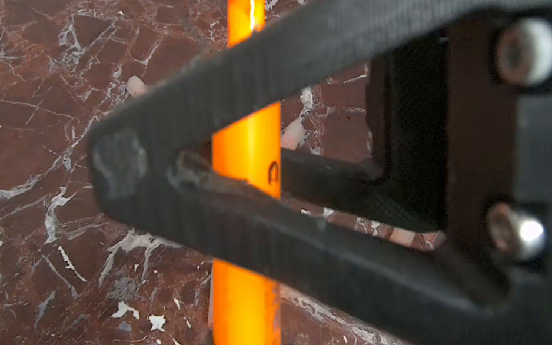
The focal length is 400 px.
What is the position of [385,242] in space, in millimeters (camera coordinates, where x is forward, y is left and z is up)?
(69, -18, -11)

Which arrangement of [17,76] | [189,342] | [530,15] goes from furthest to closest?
[17,76], [189,342], [530,15]

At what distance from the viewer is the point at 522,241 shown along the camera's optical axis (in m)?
0.054

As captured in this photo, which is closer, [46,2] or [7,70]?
[7,70]

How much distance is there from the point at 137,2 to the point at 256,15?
39.0cm

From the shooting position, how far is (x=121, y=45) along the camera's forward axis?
1.240 ft

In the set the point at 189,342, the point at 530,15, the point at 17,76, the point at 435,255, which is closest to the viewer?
the point at 530,15

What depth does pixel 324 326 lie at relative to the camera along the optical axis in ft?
0.926

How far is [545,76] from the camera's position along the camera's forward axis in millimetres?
48

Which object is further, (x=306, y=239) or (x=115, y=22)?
(x=115, y=22)

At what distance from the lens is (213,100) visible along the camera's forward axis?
59 millimetres

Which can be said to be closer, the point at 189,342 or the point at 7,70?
the point at 189,342

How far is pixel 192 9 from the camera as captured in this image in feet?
1.398

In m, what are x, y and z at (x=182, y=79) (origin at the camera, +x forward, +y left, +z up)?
(0.059, 0.014, 0.013)

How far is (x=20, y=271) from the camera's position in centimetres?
25.8

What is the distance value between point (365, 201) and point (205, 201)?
0.189ft

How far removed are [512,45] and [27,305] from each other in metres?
0.290

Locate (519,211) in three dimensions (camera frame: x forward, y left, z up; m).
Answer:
(0.054, -0.031, -0.004)

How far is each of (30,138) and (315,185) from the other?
0.289m

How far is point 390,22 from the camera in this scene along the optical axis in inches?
1.96

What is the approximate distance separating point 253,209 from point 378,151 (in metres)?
0.055

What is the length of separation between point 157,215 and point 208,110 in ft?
0.064

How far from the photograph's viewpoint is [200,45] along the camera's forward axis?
39.9cm
